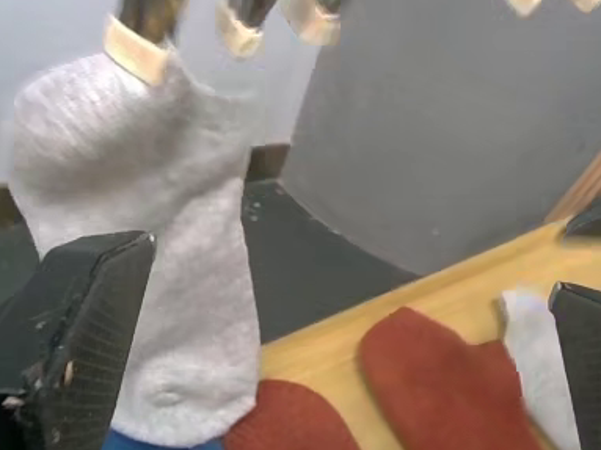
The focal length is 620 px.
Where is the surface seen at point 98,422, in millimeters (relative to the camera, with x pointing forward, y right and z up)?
(79, -26, -26)

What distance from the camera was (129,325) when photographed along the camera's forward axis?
0.093m

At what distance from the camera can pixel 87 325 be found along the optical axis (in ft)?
0.232

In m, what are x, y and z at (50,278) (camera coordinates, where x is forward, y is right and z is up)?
(0.077, -0.031, -0.007)

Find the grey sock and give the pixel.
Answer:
(167, 264)

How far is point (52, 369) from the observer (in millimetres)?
63

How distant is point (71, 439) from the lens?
0.229 ft

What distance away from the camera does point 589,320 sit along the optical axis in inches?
3.81

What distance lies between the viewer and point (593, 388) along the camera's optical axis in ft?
0.297

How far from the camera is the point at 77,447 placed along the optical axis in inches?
2.83

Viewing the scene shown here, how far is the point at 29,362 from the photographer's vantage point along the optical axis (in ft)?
0.205
